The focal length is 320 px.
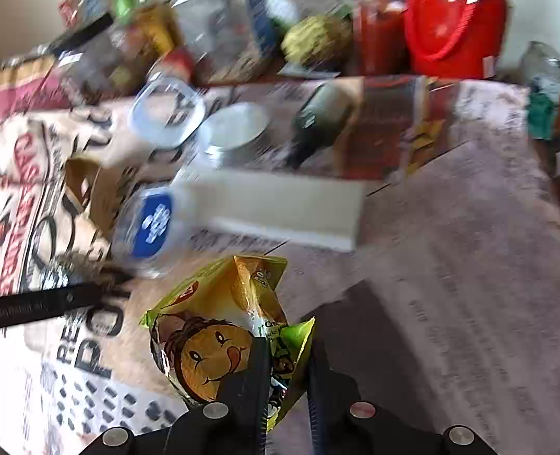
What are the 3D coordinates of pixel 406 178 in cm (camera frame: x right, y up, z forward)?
(10.2, 4.2, 24.4)

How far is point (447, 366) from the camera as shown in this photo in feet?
0.528

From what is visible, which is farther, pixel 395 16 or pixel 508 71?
pixel 508 71

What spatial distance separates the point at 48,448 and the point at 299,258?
26.6 centimetres

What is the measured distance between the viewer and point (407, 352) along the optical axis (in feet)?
0.563

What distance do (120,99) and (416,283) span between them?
383 millimetres

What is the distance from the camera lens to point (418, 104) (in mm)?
295

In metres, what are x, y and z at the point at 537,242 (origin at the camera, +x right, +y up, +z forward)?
(0.201, -0.004, 0.192)

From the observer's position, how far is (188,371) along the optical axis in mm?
122

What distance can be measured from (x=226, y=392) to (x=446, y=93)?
0.332 meters

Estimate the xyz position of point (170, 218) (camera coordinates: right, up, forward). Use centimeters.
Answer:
(-8.3, 0.8, 23.4)

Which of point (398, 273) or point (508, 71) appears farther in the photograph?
point (508, 71)

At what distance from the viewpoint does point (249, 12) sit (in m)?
0.306

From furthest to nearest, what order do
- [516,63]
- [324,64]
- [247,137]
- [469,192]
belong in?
[516,63]
[324,64]
[247,137]
[469,192]

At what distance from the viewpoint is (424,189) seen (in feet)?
0.773

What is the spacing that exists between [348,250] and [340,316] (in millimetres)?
48

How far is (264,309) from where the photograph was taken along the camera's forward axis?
0.409 ft

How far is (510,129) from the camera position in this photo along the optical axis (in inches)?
10.17

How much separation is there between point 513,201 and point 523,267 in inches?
2.46

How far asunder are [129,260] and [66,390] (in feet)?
0.407

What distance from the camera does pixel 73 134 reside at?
0.353 m

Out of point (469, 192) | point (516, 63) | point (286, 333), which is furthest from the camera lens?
point (516, 63)
